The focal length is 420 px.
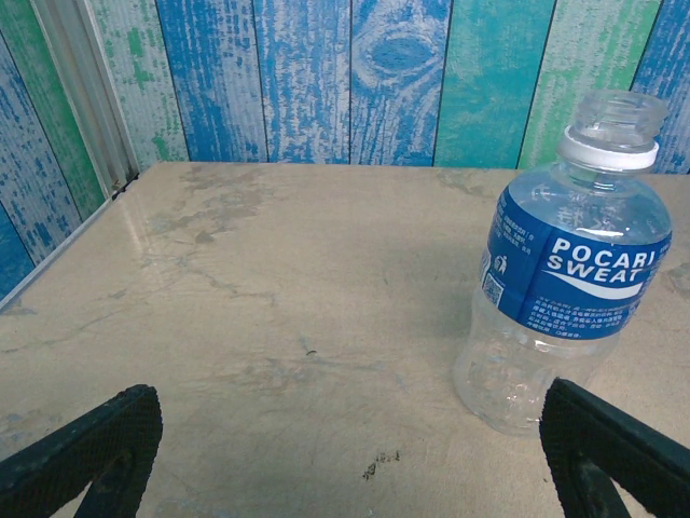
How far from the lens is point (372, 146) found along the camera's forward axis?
0.476 metres

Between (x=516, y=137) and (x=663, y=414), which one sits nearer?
(x=663, y=414)

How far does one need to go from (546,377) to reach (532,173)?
8.9cm

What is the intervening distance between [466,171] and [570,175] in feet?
1.037

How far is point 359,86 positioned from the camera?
44.1cm

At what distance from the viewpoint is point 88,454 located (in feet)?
0.232

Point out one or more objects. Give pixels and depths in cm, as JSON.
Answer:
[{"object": "blue-label bottle", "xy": [567, 281], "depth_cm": 15.4}]

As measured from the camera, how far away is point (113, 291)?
300mm

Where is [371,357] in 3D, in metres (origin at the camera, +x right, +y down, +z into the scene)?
(0.015, 0.059, 0.252)

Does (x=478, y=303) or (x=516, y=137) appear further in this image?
(x=516, y=137)

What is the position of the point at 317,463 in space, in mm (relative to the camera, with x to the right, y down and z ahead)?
(-14, 98, 201)

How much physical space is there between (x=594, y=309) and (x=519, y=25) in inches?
13.84

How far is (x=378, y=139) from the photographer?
472mm

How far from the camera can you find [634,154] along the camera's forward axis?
14.1 cm

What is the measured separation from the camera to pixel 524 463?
0.200 m

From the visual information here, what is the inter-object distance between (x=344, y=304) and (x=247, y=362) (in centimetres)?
7.6

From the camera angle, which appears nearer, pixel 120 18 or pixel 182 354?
pixel 182 354

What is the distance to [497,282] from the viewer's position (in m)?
0.178
